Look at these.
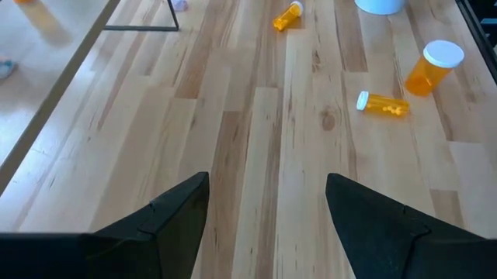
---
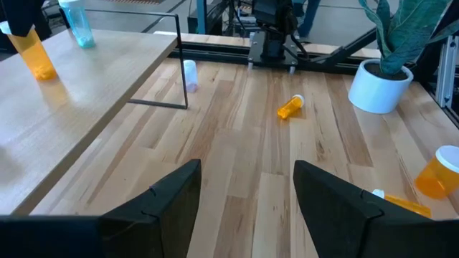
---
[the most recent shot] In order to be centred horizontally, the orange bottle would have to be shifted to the right.
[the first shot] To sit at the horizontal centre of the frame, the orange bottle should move left.
